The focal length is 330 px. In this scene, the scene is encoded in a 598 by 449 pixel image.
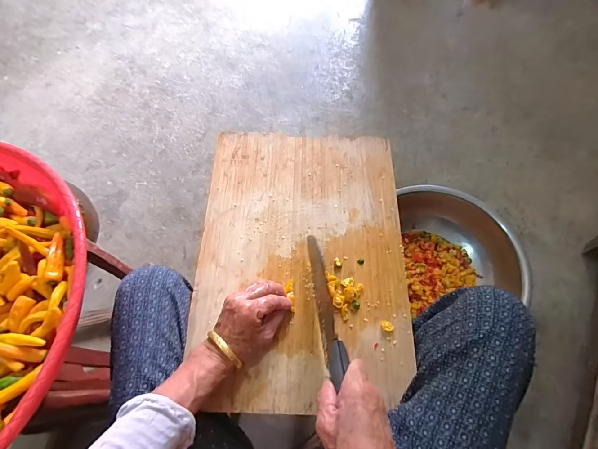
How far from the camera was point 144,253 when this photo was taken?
83.8cm

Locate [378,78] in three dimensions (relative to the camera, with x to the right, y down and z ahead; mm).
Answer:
(264, -486, 1098)

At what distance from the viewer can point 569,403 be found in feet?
2.224

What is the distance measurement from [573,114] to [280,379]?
1185 mm

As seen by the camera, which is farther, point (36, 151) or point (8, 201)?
point (36, 151)

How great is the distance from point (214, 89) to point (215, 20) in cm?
34.6

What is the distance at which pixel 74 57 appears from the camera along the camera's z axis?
1129 mm

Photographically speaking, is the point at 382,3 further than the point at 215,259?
Yes

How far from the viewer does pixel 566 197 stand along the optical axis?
35.73 inches

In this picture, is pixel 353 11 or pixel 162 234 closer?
pixel 162 234

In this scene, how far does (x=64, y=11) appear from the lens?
1246 mm

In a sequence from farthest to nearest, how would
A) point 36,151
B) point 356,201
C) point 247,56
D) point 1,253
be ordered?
point 247,56 → point 36,151 → point 356,201 → point 1,253

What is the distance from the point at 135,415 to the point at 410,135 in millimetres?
947

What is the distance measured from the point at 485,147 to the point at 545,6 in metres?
0.800

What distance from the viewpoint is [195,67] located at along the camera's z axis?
1119 millimetres

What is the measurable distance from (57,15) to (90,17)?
13.0 centimetres

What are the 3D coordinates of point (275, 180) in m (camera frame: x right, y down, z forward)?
(-0.040, -0.076, 0.566)

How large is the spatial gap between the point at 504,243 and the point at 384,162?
36.6cm

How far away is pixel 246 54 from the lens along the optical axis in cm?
114.8

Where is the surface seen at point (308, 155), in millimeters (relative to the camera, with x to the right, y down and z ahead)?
(17, -123, 589)

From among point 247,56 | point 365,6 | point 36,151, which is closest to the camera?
point 36,151

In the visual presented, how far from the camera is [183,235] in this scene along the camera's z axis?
2.859 ft

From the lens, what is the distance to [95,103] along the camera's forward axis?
1050mm
